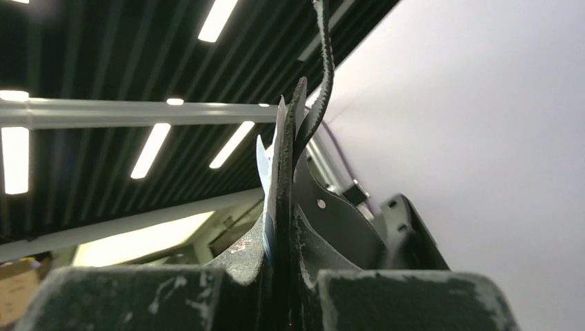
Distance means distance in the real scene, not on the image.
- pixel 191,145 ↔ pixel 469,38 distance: 2.75 m
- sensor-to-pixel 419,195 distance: 0.61 m
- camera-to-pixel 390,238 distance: 0.21 m
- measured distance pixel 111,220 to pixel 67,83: 2.31 m
